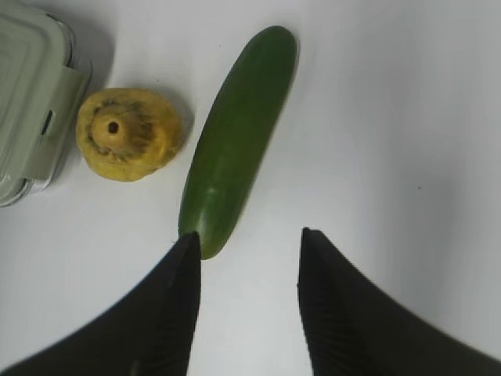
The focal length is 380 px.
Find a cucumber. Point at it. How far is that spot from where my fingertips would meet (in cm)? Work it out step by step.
Where the fingertips would meet: pixel (248, 254), depth ≈ 12.1 cm
Cucumber: pixel (249, 101), depth ≈ 26.9 cm
Ahead = object depth − fingertip depth = 26.9 − 12.1 = 14.8 cm
Right of the fingertips ≈ -0.1 cm
Down from the fingertips ≈ -7.6 cm
Distance = √(ahead² + right² + down²) = √(14.8² + (-0.1)² + (-7.6)²) = 16.6 cm
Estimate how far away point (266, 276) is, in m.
0.297
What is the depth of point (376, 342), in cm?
6.4
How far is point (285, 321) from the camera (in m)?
0.293
